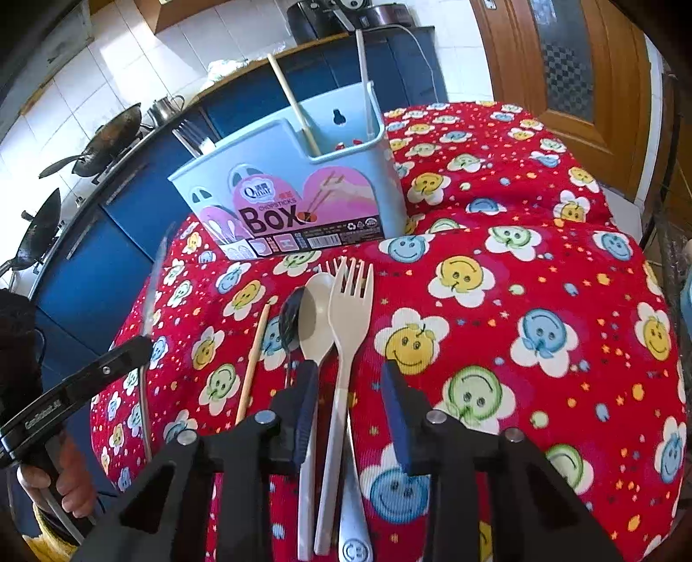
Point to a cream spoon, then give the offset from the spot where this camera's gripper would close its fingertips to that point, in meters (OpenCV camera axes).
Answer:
[318,319], offset (-0.018, -0.025, 0.023)

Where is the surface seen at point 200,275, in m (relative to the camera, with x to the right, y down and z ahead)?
(-0.163, -0.028, 0.264)

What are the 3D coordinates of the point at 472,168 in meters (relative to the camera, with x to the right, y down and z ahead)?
(0.115, -0.121, 0.203)

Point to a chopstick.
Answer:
[253, 367]

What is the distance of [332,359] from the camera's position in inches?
5.69

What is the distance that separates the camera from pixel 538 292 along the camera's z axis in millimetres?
122

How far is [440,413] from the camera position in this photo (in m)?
0.078

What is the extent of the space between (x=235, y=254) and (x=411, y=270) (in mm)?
177

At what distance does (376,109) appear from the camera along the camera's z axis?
14.7 cm

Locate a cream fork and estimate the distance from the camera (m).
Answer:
[348,328], 0.144 m

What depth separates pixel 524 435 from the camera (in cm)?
6.2

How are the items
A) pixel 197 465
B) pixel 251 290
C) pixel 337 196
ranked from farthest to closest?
pixel 251 290 > pixel 337 196 > pixel 197 465

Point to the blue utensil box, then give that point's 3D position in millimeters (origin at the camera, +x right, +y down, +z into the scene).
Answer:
(293, 181), at (-36, -82, 167)

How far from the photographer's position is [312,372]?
0.350 ft

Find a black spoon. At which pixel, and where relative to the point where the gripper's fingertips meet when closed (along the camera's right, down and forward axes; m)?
(290, 319), offset (-0.034, -0.025, 0.024)

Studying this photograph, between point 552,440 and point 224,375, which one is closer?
point 552,440

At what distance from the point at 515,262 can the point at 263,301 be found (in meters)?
0.177

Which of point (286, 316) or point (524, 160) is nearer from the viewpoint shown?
point (286, 316)

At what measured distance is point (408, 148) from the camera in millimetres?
260

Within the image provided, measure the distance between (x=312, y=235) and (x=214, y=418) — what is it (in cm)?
15.5

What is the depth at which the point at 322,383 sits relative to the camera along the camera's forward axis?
0.139 metres

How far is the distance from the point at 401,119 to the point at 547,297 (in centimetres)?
34.4
